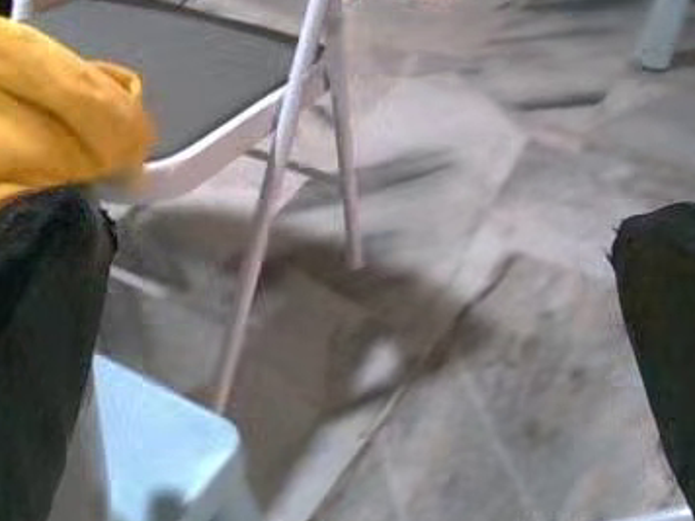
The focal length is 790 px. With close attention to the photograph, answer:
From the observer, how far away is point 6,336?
6.9 cm

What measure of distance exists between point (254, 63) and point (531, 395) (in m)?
0.56

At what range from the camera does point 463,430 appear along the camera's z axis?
1.01 meters

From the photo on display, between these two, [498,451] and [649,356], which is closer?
[649,356]

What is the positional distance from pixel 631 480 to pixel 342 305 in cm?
44.8

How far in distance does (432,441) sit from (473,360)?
154mm

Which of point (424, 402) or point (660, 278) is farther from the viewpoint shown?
point (424, 402)

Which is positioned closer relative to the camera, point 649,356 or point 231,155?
point 649,356

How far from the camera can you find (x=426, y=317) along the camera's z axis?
116.6cm

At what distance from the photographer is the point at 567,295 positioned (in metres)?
1.22

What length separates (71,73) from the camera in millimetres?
366

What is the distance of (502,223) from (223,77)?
0.64 meters

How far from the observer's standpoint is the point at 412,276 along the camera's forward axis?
123.1cm

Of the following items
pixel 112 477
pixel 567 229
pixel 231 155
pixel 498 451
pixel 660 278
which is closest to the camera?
pixel 660 278

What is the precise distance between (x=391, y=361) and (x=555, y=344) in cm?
23.8

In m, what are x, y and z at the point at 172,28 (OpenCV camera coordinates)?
(-0.216, -0.287, 0.966)

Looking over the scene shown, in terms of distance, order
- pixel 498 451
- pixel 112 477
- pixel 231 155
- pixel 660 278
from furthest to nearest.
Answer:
pixel 498 451 > pixel 231 155 > pixel 112 477 > pixel 660 278

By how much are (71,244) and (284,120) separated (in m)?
0.78

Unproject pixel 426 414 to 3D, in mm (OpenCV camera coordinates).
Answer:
(101, 197, 1031)

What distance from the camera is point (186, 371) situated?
3.490 feet

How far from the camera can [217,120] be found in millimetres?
799

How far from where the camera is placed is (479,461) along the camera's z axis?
0.98 metres

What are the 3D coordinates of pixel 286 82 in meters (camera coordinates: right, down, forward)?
(-0.069, -0.198, 0.879)
